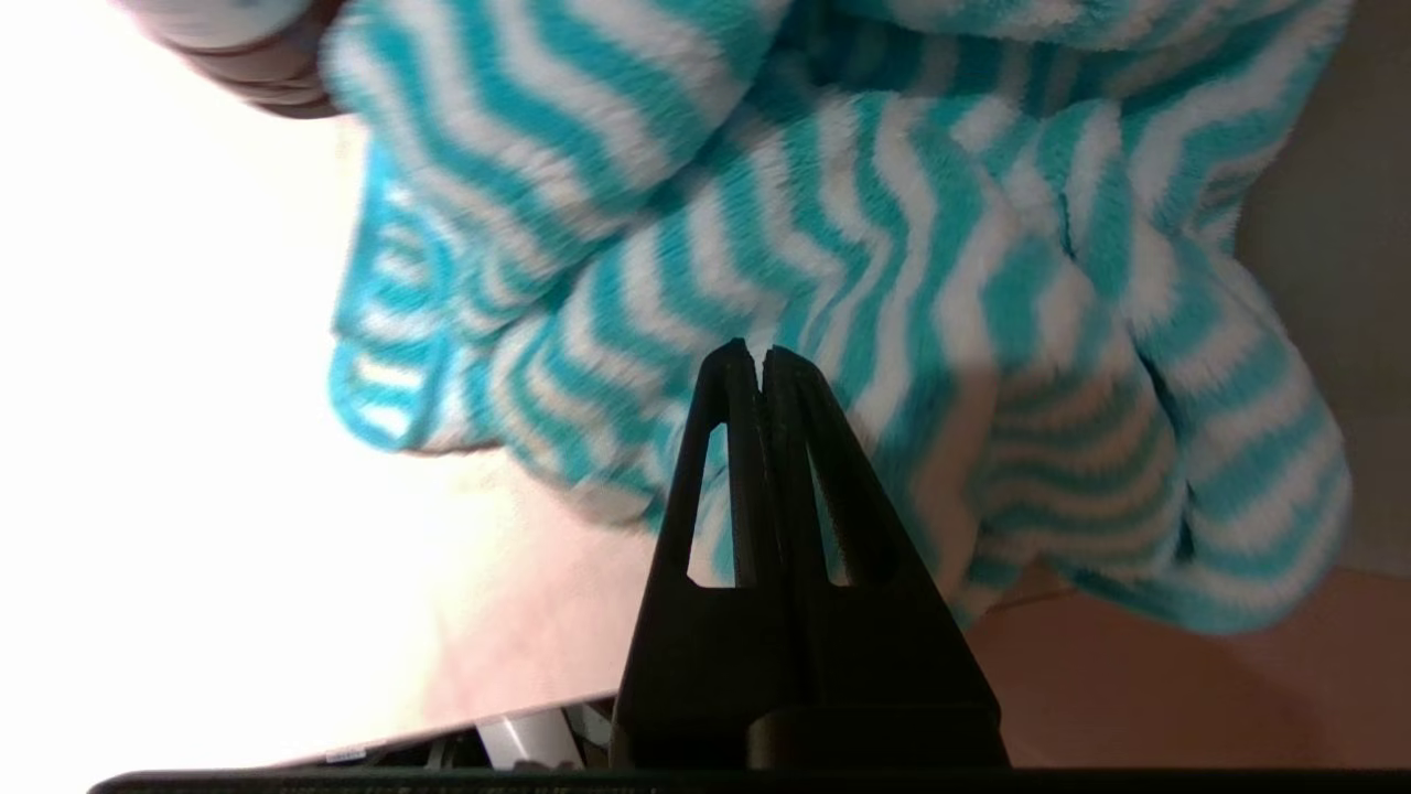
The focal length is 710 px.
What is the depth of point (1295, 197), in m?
0.17
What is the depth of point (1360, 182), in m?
0.16
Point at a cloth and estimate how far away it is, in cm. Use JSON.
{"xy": [908, 189], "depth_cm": 13.6}
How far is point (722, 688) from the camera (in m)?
0.07
